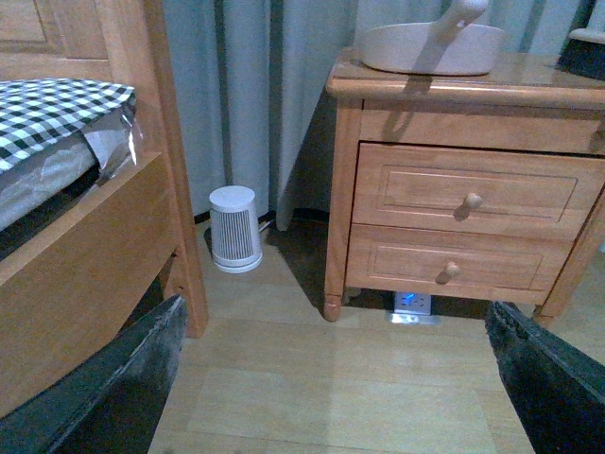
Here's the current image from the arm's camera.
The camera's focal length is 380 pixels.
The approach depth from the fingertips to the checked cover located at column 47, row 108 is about 31.4 cm.
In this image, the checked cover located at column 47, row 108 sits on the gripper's left.
